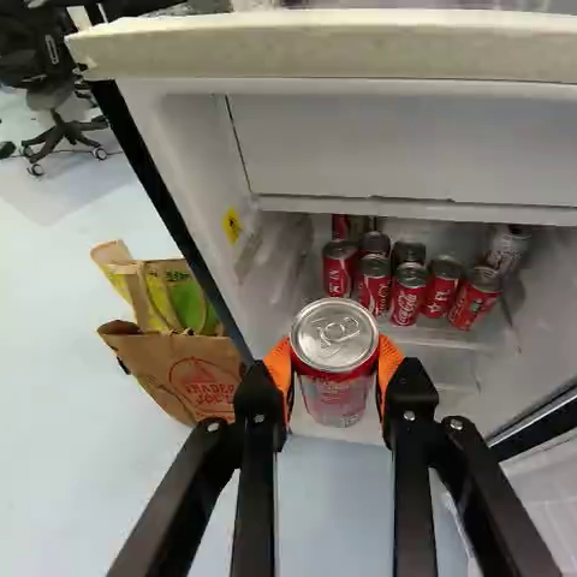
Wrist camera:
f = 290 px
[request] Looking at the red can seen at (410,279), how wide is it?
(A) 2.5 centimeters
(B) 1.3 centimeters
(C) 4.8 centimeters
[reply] (C)
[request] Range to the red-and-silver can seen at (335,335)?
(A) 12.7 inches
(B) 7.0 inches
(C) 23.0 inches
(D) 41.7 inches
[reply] (B)
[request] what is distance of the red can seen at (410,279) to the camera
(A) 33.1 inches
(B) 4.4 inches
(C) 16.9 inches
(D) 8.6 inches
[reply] (C)
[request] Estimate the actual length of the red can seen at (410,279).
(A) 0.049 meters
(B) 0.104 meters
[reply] (B)
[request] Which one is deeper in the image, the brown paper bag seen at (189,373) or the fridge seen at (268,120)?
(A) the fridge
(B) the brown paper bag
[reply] (B)
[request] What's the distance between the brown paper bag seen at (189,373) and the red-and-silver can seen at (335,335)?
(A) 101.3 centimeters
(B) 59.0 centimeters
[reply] (B)
